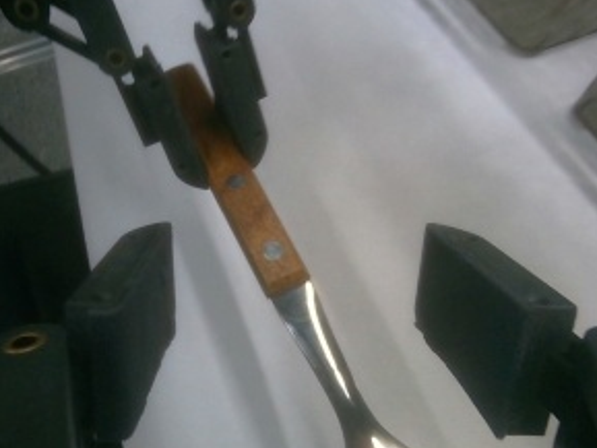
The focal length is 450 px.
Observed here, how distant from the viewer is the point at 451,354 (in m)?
0.092

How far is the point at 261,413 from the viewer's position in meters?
0.164

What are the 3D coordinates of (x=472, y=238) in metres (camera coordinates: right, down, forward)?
(0.035, 0.003, 0.094)

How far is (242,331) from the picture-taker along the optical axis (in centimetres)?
17.7

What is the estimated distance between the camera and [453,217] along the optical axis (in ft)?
0.669

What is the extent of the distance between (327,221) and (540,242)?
9.0cm

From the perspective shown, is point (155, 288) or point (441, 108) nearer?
point (155, 288)

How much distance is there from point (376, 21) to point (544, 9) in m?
0.081

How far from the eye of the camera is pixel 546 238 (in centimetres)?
20.1

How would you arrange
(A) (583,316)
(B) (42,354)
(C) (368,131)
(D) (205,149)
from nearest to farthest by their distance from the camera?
1. (B) (42,354)
2. (D) (205,149)
3. (A) (583,316)
4. (C) (368,131)

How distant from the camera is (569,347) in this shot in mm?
72

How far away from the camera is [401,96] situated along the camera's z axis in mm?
235

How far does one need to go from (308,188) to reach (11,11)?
0.445 ft

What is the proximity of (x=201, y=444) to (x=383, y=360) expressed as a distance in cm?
7.4

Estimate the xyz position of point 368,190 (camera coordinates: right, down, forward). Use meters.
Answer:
(0.031, -0.015, 0.209)

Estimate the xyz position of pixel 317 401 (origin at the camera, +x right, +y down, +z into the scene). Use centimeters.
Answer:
(0.7, 6.5, 16.7)

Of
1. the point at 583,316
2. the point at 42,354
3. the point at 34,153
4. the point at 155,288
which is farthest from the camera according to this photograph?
the point at 34,153

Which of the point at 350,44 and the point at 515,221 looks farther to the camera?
the point at 350,44

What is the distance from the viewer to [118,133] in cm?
22.0

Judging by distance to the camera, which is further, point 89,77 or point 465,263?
point 89,77

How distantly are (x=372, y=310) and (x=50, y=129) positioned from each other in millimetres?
1032

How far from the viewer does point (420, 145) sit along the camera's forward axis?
22.1 centimetres
